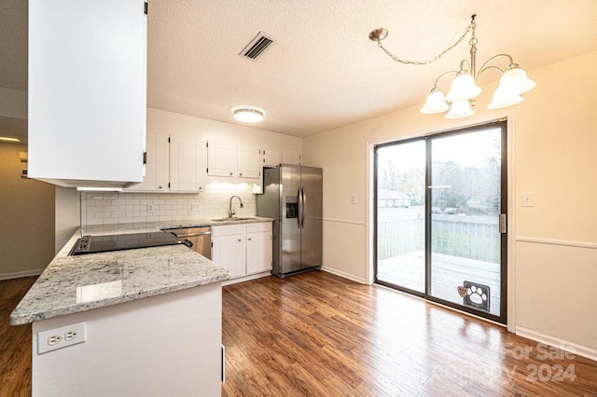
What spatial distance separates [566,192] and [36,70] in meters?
3.52

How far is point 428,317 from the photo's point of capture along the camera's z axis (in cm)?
261

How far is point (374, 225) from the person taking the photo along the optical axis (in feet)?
12.0

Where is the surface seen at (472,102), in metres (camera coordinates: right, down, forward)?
(1.15, -0.64, 1.59)

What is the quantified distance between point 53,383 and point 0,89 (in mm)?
3376

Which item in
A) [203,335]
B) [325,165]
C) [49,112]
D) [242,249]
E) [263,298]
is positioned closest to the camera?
[49,112]

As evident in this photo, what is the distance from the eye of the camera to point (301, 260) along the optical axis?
4.03m

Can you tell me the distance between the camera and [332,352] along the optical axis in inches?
79.1

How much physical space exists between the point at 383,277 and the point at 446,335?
134 centimetres

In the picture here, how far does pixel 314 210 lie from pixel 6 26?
3726 mm

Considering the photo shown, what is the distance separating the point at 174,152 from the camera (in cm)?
337

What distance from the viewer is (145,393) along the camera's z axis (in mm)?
1056

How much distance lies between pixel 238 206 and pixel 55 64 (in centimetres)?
323

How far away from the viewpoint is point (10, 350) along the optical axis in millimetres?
2025

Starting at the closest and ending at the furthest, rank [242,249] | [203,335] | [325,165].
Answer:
[203,335] → [242,249] → [325,165]

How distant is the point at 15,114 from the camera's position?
2611mm

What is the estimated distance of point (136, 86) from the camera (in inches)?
43.8

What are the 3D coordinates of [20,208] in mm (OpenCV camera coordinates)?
(-4327, 152, 3740)

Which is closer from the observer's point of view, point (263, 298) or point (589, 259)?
point (589, 259)

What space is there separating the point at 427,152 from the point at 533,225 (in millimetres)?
1277

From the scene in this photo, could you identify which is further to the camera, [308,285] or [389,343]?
[308,285]

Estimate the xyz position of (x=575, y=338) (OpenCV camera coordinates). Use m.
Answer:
(2.31, 1.17, 2.01)

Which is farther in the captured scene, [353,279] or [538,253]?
[353,279]
